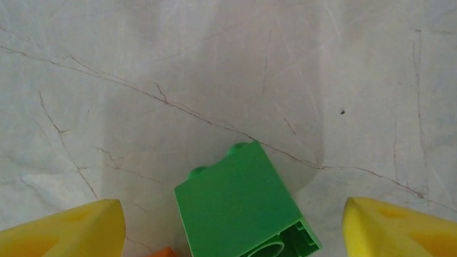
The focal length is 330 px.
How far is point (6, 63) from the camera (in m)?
0.115
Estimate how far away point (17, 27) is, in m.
0.115
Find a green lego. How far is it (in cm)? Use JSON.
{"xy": [248, 232], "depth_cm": 9.0}
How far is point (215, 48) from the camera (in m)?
0.114
